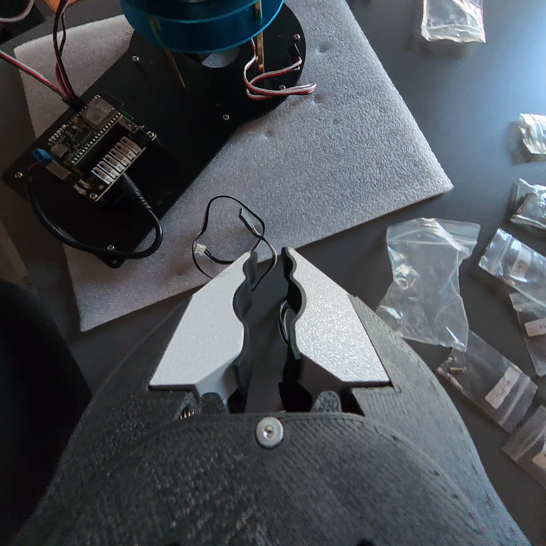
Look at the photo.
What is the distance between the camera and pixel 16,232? The camera is 18.8 centimeters from pixel 16,232.
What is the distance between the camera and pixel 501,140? The camera is 20.0 centimeters from pixel 501,140.
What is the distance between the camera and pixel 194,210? The camera is 18.7 centimeters from pixel 194,210.
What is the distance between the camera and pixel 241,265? The camera is 11.7 centimeters from pixel 241,265.
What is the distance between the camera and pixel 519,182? The camera is 19.3 centimeters from pixel 519,182.
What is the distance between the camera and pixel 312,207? The camera is 18.8 centimeters from pixel 312,207.
